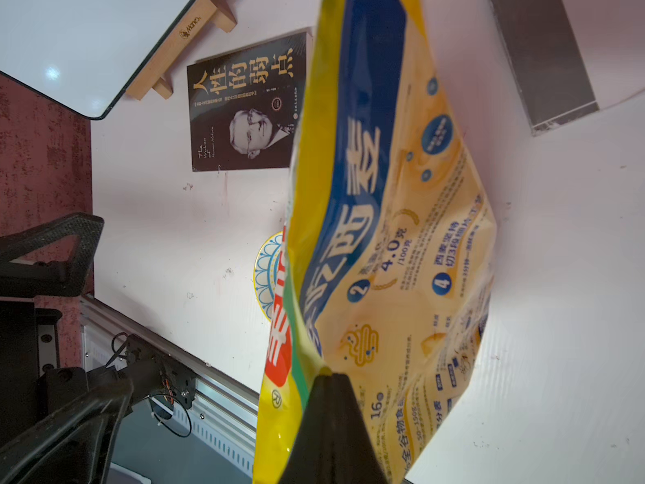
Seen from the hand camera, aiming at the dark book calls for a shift up.
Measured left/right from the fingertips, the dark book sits 113 mm left.
